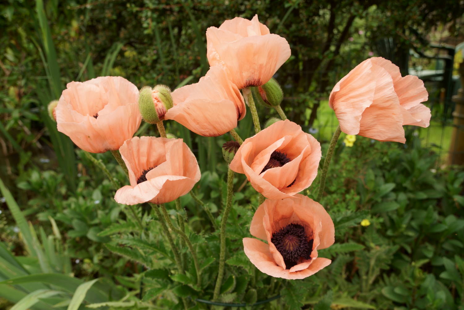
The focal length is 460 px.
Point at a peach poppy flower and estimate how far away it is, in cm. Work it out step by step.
Pixel: (379, 101)
Opposite edges: (330, 95), (429, 109)
Size in pixels = sqrt((429 - 330)^2 + (109 - 95)^2) = 100 px
Actual size: about 10.8 cm
Distance from the camera = focal length * actual size / size in pixels = 460 * 10.8 / 100 = 49.7 cm
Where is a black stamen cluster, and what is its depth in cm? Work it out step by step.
Pixel: (292, 244)
Opposite edges: (284, 227), (299, 259)
Size in pixels = sqrt((299 - 284)^2 + (259 - 227)^2) = 35 px
Actual size: about 4.4 cm
Distance from the camera = focal length * actual size / size in pixels = 460 * 4.4 / 35 = 57.8 cm
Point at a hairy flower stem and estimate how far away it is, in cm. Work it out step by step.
Pixel: (223, 233)
Opposite edges: (216, 299), (231, 170)
Size in pixels = sqrt((231 - 216)^2 + (299 - 170)^2) = 130 px
Actual size: about 16.5 cm
Distance from the camera = focal length * actual size / size in pixels = 460 * 16.5 / 130 = 58.4 cm
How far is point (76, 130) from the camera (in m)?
0.532
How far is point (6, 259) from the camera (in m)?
0.849
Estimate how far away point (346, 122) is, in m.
0.493
